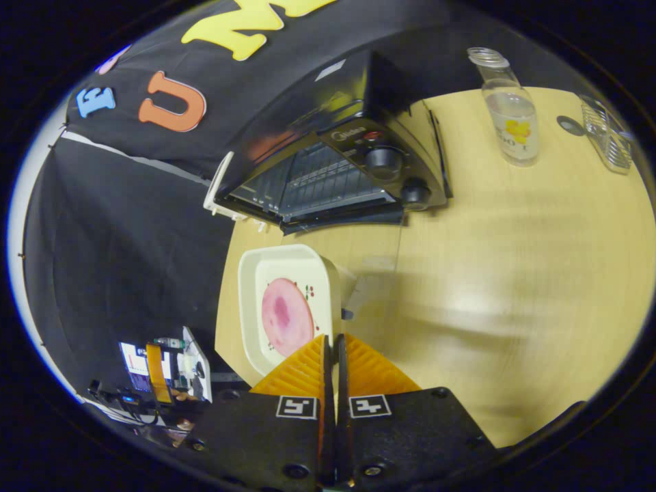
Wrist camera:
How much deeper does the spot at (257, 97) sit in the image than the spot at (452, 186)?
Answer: 166 mm
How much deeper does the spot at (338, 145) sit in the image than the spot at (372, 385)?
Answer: 88 mm
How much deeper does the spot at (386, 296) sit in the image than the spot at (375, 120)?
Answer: 160 mm
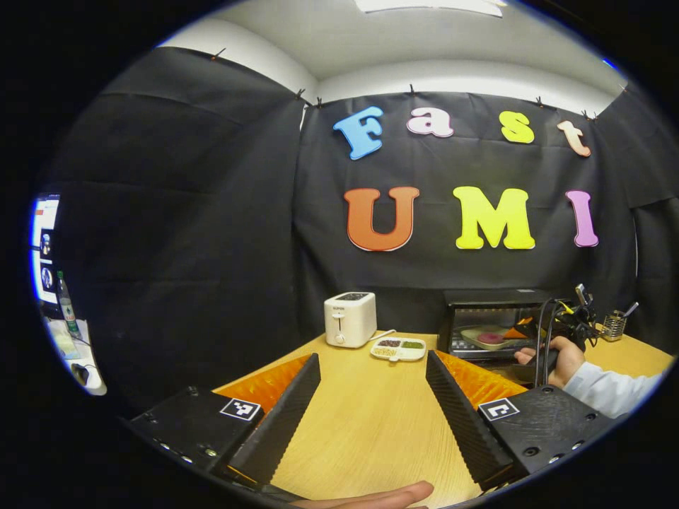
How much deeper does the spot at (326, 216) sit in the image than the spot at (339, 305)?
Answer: 325 mm
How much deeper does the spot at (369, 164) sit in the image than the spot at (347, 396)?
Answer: 561 mm
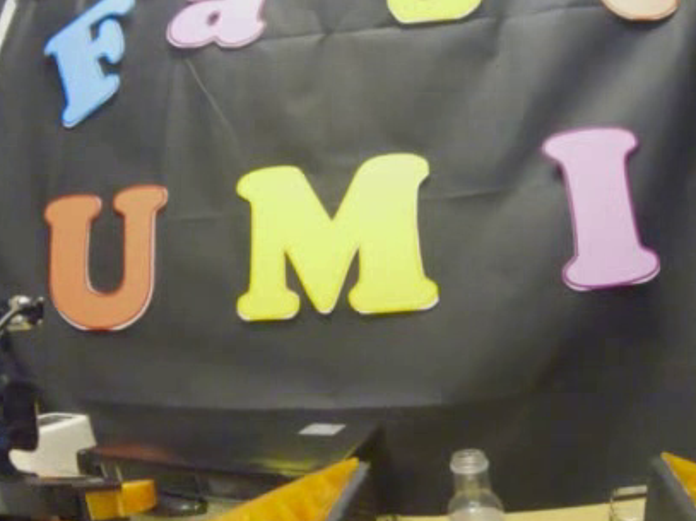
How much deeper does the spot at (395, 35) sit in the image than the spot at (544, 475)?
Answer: 155 mm
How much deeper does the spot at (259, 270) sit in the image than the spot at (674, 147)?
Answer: 177 mm
